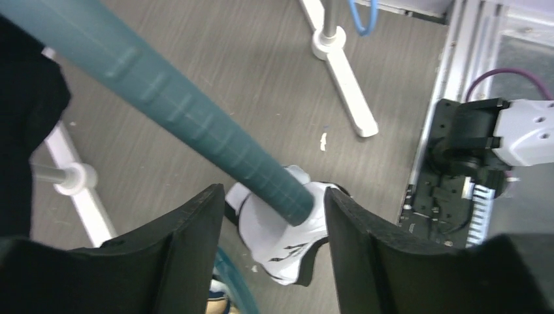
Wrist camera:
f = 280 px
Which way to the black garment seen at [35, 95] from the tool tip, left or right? Left.
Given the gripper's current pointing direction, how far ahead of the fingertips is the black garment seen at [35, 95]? About 4.7 inches.
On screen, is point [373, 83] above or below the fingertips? Above.
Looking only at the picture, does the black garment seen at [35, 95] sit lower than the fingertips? No.
